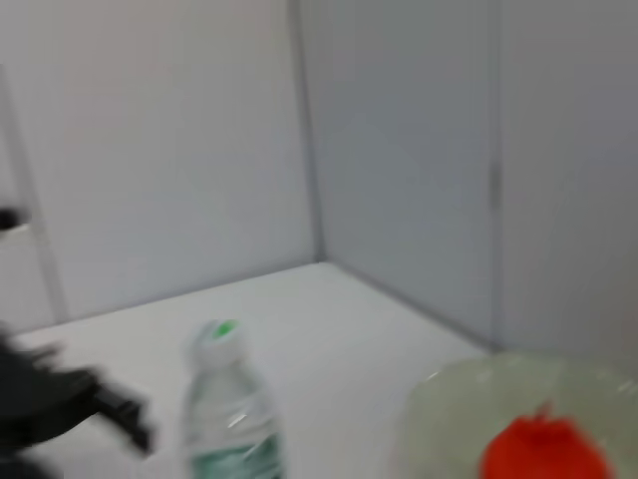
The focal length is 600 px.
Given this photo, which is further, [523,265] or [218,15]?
[218,15]

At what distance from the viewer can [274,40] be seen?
2.862ft

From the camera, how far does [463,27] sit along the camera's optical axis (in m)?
0.60

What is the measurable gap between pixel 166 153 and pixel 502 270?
0.48 m

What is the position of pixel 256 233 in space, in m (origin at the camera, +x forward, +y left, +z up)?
(0.937, 0.107, 0.012)

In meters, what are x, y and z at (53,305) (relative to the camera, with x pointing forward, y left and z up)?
(0.813, 0.363, -0.087)

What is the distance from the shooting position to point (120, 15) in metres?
0.76

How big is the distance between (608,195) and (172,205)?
0.57 m

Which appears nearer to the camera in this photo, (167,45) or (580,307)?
(580,307)

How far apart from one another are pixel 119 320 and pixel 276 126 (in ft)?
1.18

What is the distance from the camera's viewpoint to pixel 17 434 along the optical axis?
37.8 cm

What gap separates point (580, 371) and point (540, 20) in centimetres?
30.2

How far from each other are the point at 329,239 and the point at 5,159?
0.47m

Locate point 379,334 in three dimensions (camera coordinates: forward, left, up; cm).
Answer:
(72.7, -6.5, -11.3)

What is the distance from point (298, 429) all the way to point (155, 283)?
40.4cm

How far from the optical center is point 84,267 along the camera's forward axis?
0.82 m

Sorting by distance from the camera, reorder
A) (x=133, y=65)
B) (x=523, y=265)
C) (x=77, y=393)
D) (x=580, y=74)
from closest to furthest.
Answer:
(x=77, y=393), (x=580, y=74), (x=523, y=265), (x=133, y=65)

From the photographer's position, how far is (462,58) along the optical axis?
610 millimetres

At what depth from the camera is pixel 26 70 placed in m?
0.73

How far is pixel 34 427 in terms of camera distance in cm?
38.2

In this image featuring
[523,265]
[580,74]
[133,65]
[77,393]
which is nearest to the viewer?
[77,393]

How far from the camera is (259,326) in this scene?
77.1 centimetres

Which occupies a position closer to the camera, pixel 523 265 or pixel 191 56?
pixel 523 265
